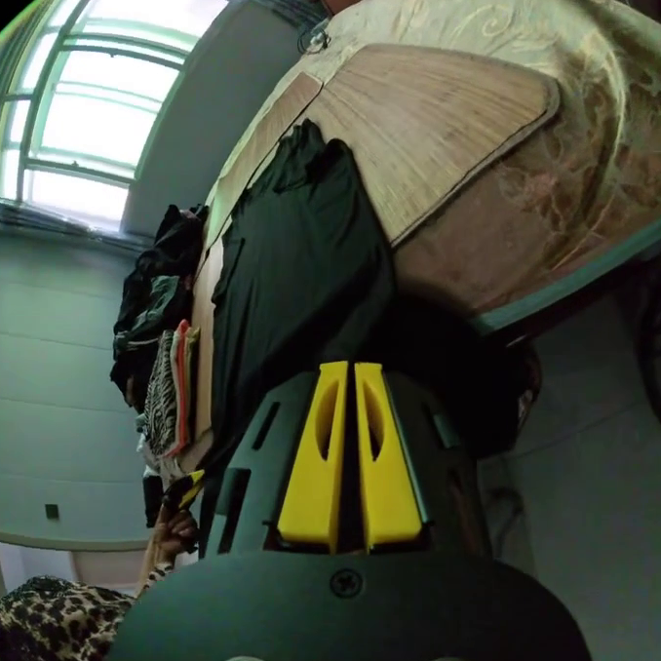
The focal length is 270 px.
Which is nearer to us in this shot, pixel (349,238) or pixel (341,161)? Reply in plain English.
Comparing how far pixel (349,238) and pixel (341,161) are from the camera, the nearer is pixel (349,238).
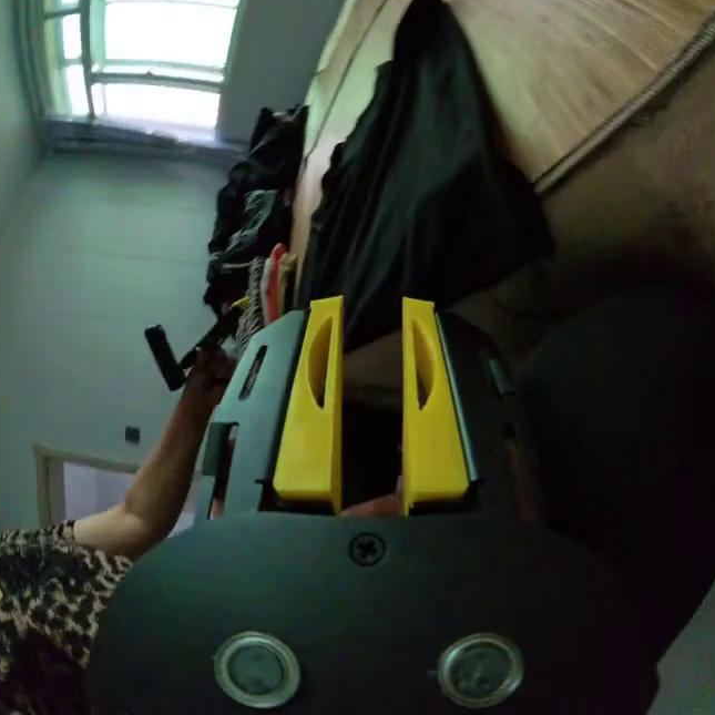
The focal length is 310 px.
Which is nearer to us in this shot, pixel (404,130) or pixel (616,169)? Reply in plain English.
Comparing how far pixel (404,130) and pixel (616,169) are from the camera, the nearer is pixel (616,169).
